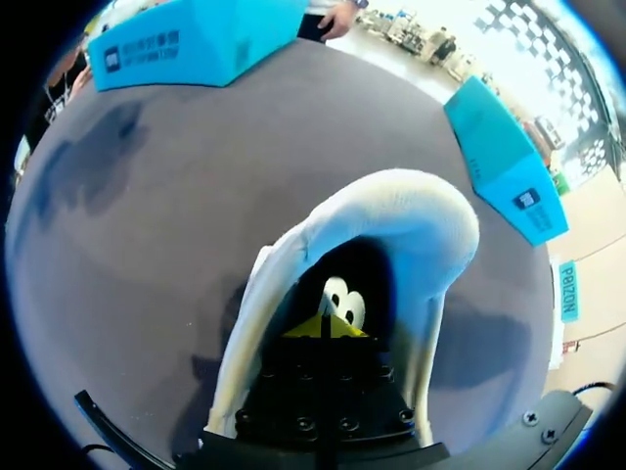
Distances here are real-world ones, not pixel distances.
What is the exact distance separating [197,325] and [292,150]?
170 mm

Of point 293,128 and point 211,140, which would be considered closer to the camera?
point 211,140

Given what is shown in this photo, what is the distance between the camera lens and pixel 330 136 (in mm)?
204

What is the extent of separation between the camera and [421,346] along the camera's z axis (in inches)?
2.54

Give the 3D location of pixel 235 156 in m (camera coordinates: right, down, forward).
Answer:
(-0.082, -0.076, 0.160)

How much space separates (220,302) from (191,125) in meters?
0.179

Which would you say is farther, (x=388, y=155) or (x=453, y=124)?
(x=453, y=124)

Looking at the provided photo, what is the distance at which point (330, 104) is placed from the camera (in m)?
0.227

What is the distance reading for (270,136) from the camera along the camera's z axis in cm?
17.9

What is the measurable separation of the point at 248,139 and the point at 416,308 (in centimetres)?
19.3

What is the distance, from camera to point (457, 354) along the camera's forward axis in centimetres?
16.8

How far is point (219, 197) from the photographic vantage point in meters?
0.145

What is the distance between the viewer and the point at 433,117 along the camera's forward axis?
0.331m

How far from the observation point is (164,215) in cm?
12.5

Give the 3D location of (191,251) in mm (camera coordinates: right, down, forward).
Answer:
(-98, 7, 126)

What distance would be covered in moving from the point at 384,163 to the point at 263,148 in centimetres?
13.3

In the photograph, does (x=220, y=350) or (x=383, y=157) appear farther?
(x=383, y=157)
